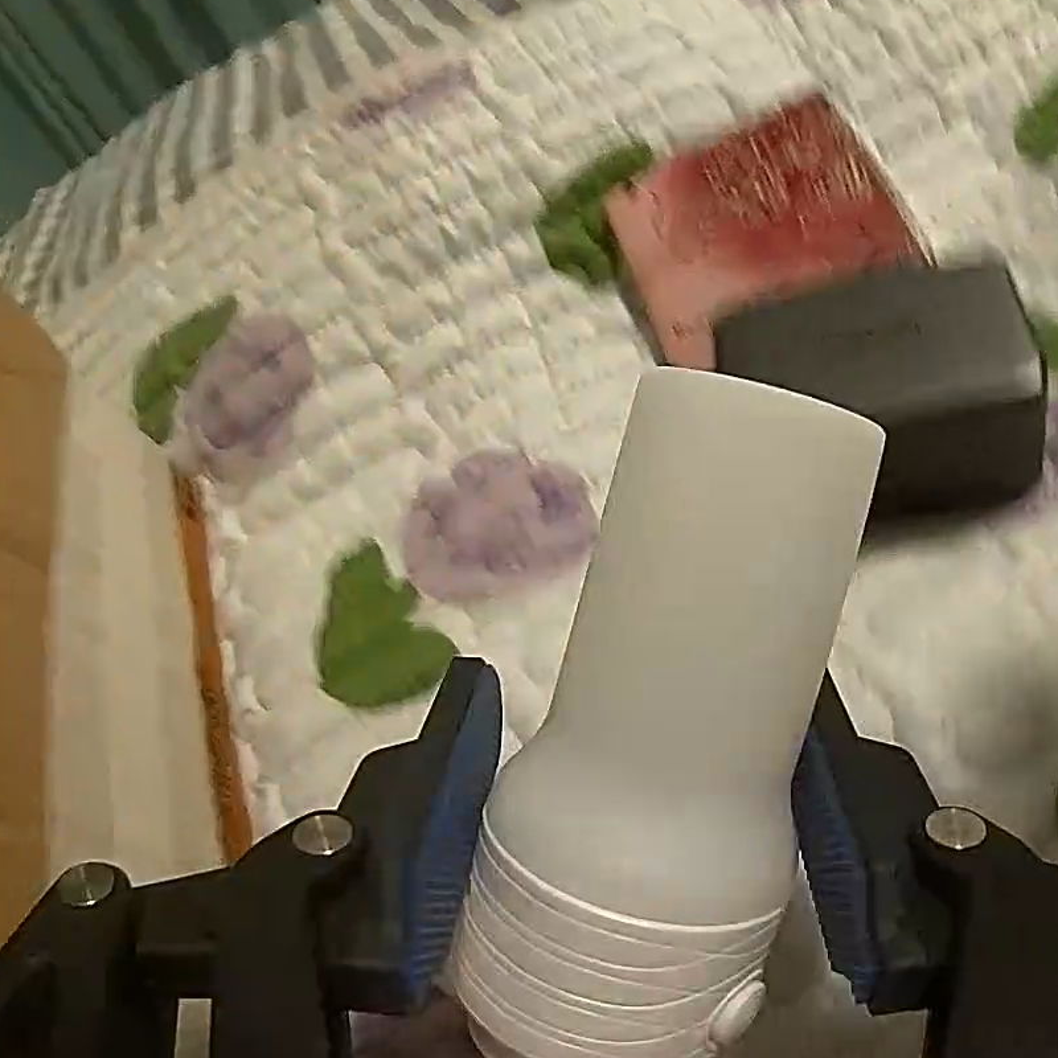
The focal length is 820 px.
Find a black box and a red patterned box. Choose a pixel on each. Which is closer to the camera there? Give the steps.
Black box: at (910, 376), depth ≈ 14.6 cm
Red patterned box: at (771, 230), depth ≈ 19.3 cm
Depths: 14.6 < 19.3
Closer: black box
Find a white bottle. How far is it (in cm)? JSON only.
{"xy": [692, 667], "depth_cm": 9.1}
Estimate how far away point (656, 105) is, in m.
0.225
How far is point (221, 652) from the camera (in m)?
0.178
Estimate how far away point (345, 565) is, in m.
0.183
